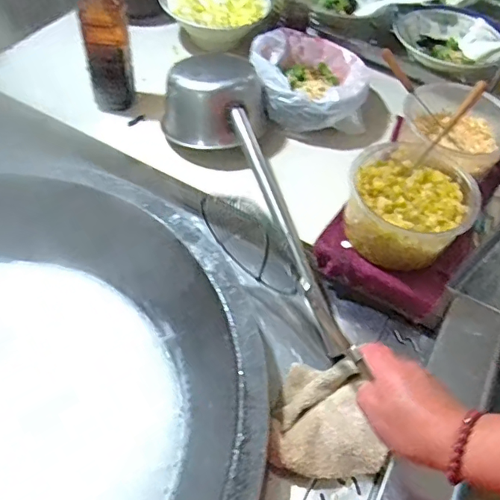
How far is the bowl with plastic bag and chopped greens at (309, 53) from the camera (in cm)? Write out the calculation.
Edge pixels: (256, 72), (370, 73)
True span ≈ 18.2 cm
Span in the image = sqrt((370 - 256)^2 + (73 - 72)^2) = 114 px
Focal length ≈ 490 px
Distance from the camera = focal length * true span / span in the image = 490 * 18.2 / 114 = 78.2 cm
